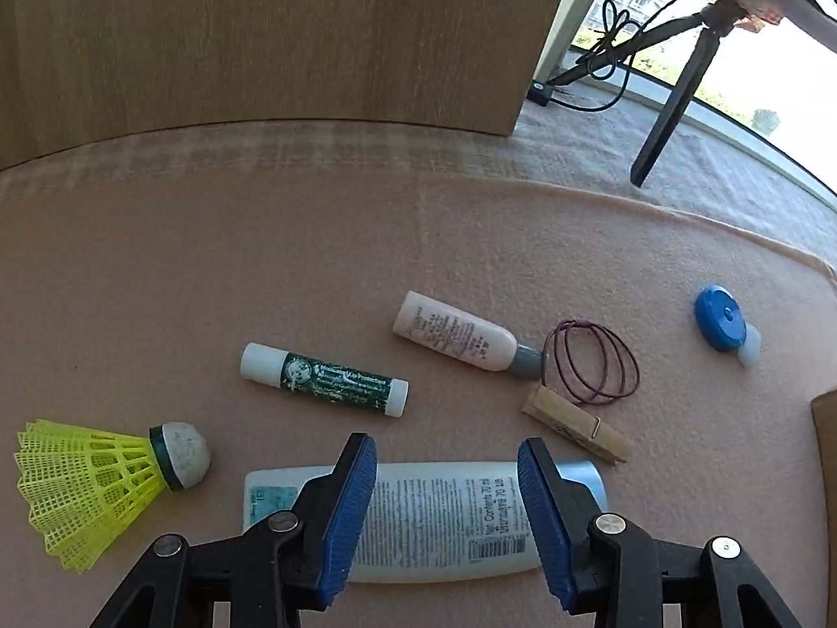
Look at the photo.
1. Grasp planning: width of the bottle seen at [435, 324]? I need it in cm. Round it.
2 cm.
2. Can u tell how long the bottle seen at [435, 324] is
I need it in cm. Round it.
7 cm.
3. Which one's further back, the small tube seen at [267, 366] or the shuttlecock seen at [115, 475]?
The small tube.
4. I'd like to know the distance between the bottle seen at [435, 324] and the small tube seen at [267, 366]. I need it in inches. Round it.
3 in.
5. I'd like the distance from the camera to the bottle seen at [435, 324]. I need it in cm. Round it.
17 cm.
